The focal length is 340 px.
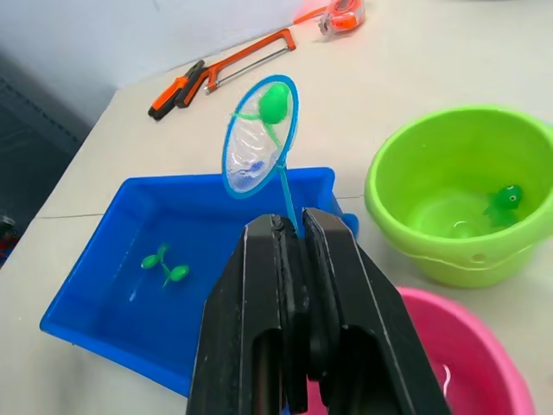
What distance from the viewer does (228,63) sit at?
2.085ft

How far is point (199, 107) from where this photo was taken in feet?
2.002

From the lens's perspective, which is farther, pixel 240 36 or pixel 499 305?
pixel 240 36

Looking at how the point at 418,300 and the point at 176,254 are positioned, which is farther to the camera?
the point at 176,254

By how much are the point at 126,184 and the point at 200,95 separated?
280 mm

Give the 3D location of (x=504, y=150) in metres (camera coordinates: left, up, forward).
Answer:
(-0.158, 0.038, 0.231)

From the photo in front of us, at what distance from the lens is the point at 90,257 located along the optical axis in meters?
0.381

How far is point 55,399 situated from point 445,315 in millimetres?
428

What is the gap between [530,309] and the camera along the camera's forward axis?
227 millimetres

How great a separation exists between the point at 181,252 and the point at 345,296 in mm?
372

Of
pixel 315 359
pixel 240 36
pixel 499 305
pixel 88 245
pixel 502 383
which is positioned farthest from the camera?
pixel 240 36

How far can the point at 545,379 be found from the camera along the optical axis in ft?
0.656

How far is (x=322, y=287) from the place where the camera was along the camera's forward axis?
2.53 inches

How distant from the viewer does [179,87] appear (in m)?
0.650

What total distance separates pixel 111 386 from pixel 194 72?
0.545 meters

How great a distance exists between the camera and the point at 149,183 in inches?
16.28

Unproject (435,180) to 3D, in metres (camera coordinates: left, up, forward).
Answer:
(-0.130, 0.021, 0.275)
